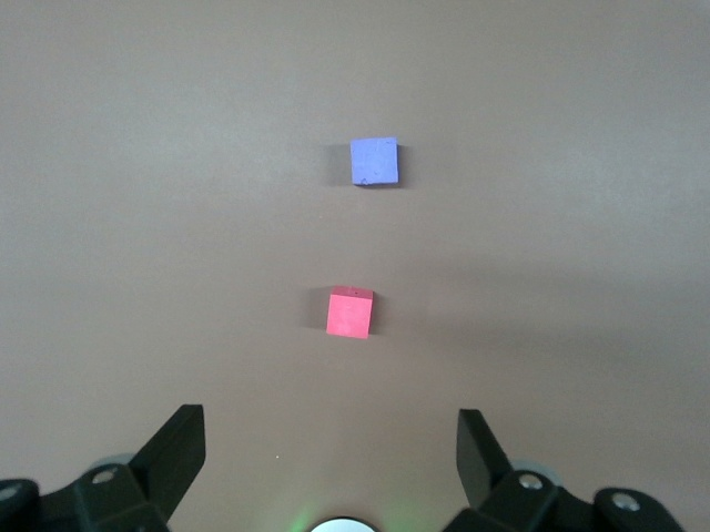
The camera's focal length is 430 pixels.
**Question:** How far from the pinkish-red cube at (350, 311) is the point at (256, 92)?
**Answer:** 346 millimeters

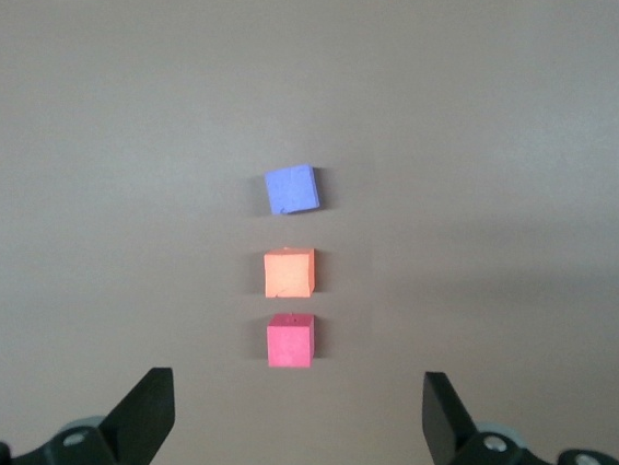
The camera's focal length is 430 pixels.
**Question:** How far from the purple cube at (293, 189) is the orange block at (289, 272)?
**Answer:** 114 millimeters

